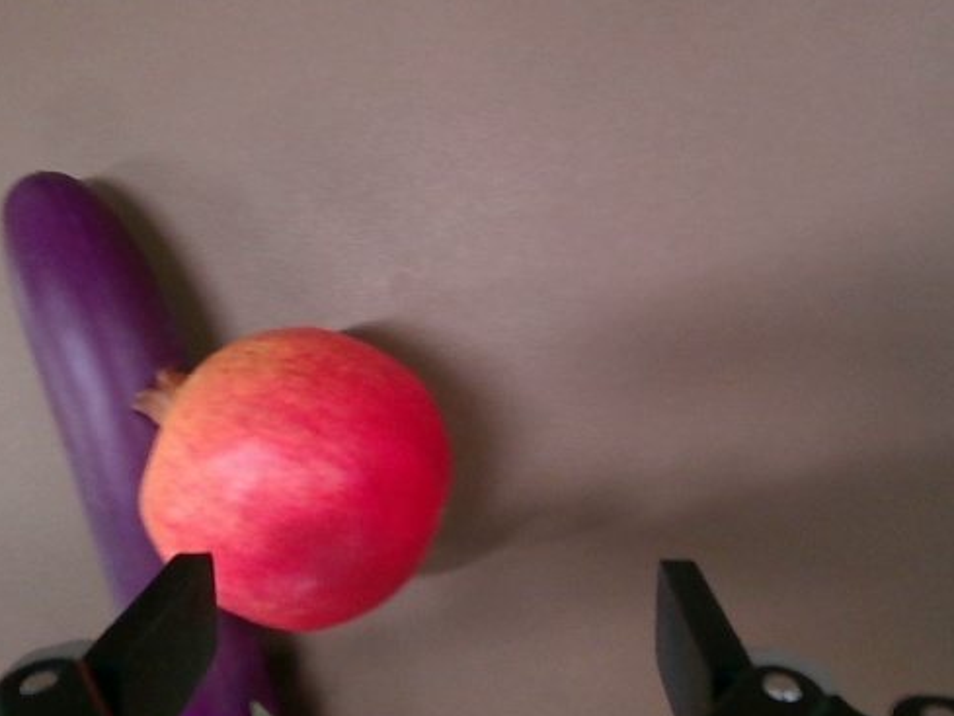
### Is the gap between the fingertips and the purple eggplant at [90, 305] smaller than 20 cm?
Yes

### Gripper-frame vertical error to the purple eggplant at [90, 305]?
Up: 5.1 cm

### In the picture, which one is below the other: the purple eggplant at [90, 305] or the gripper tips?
The gripper tips

